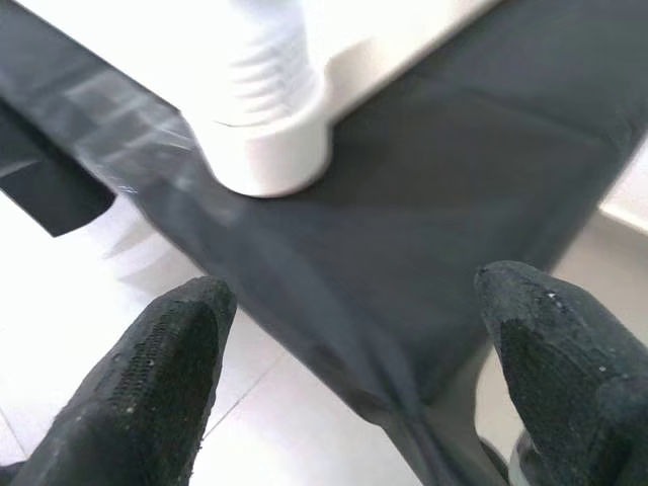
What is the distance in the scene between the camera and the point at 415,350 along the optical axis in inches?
7.62

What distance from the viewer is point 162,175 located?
0.855 feet

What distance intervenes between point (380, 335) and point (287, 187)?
99 millimetres

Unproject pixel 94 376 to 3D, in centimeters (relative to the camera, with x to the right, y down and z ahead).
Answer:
(-3.8, 2.1, 6.5)

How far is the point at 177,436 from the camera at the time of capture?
0.069 meters

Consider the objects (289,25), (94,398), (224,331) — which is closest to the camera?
(94,398)

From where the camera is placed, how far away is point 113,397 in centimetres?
6.1

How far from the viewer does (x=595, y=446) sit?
0.062 metres

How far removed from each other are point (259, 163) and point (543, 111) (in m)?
0.199

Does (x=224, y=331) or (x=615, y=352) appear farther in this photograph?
(x=224, y=331)

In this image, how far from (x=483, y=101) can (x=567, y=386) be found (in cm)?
26.0

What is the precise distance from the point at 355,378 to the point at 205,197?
0.138m

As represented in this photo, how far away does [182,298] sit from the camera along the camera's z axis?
0.083m

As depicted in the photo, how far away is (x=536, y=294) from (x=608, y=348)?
0.018 metres

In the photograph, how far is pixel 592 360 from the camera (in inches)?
2.49

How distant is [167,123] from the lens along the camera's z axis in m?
0.284

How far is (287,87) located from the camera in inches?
7.15

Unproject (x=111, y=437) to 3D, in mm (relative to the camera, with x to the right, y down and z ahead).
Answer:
(-30, 27, 57)

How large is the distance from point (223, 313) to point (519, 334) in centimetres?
6.3

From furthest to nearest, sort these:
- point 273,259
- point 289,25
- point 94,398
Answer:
point 273,259
point 289,25
point 94,398

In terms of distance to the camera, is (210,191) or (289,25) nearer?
(289,25)

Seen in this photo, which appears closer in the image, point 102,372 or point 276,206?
point 102,372

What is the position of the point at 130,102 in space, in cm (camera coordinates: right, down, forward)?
(-14.6, -10.4, 30.0)
